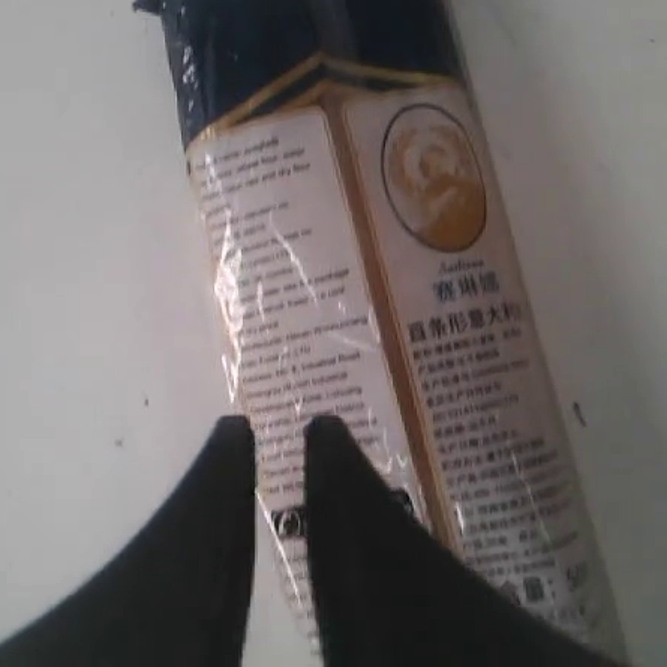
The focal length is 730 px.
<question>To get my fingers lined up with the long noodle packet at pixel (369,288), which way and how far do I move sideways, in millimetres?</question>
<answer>right 26 millimetres</answer>
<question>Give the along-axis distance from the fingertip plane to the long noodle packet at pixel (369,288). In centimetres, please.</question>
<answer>8.9 centimetres</answer>
